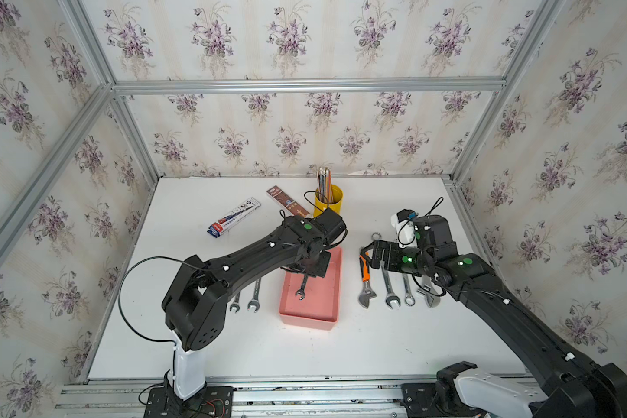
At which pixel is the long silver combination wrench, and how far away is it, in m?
(392, 296), 0.919 m
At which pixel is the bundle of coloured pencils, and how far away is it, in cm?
(325, 178), 101.5 cm
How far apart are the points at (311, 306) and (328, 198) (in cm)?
34.8
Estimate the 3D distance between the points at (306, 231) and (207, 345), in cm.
26.4
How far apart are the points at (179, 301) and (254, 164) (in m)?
0.785
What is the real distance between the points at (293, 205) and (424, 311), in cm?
53.2
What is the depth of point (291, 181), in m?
1.240
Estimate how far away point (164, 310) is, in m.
0.522
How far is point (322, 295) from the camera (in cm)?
92.1
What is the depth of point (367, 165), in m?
1.247
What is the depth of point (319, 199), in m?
1.044
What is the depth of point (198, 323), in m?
0.471
